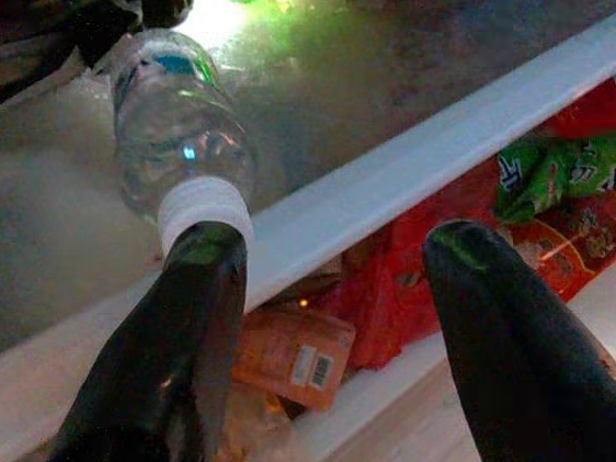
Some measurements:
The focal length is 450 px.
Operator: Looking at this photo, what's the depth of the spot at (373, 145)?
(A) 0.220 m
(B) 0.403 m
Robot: (A)
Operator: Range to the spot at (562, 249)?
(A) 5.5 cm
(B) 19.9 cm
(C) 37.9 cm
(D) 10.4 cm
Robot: (C)
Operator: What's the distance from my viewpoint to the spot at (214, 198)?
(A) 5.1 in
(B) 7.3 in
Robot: (A)
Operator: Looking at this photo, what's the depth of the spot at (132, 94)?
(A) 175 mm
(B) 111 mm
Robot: (A)
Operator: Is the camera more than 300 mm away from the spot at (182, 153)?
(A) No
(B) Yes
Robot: (A)
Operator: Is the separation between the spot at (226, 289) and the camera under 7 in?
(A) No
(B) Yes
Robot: (B)
